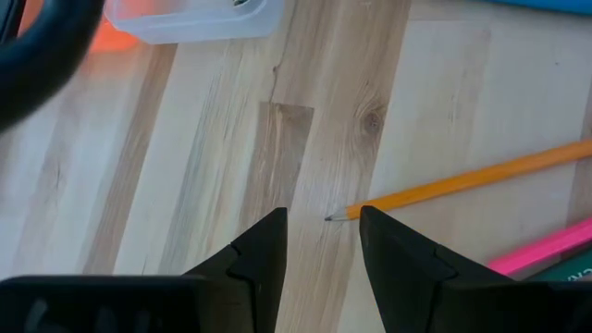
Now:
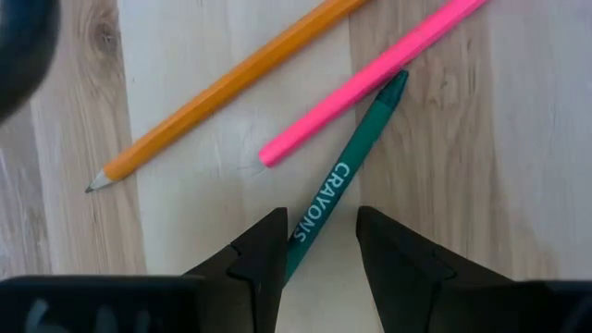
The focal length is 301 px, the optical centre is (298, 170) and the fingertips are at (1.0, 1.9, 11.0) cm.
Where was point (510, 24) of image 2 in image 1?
out of view
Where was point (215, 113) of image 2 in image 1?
[439, 198]
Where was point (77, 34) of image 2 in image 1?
[353, 116]
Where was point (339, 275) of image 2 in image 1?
out of view
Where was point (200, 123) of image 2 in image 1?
[424, 201]
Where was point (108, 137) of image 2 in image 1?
[351, 188]
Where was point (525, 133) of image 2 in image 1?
out of view
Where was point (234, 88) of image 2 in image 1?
[463, 186]
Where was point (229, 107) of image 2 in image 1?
[452, 197]
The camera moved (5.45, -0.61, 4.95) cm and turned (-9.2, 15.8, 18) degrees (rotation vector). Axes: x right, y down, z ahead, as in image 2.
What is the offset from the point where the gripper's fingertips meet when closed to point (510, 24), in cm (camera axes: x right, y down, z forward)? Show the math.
In image 1: out of view, so can't triangulate
Estimated depth ≈ 9.5 cm
Right of the camera ≈ 6.8 cm
Down from the camera ≈ -4.7 cm
From the fingertips = (right, down, depth) - fingertips = (6.8, -4.7, 9.5) - (1.0, 1.9, 11.0) = (5.8, -6.6, -1.5) cm
Between the fingers? no
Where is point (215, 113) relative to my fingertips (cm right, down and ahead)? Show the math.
In image 1: (439, 198)
Lens distortion: small
Corrected for the turn = (439, 198) rotated by (9.2, -15.8, -18) degrees = (343, 121)
Parallax in x = 343 - 215 = 128 px
Pixels from centre = 343 - 298 = 45 px
Depth = (focal length * move right - pixels from centre * move ahead) / parallax = (301 * 5.45 - 45 * 4.95) / 128 = (1640.45 - 222.75) / 128 = 1417.7 / 128 = 11.1 cm
Right of the camera = (x - centre x) * depth / focal length = (215 - 298) * 11.1 / 301 = -3.1 cm
Down from the camera = (y - centre y) * depth / focal length = (113 - 170) * 11.1 / 301 = -2.1 cm
From the fingertips = (right, down, depth) - fingertips = (-3.1, -2.1, 11.1) - (1.0, 1.9, 11.0) = (-4.1, -4.0, 0.1) cm
Between the fingers? no
